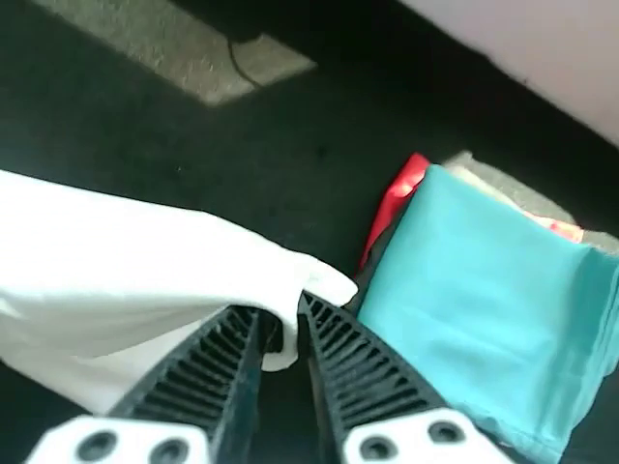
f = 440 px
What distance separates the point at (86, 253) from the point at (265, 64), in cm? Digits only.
26.7
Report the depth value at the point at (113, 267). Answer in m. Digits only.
0.140
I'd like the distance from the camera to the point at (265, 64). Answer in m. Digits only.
0.365
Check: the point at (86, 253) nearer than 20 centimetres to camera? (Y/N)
Y
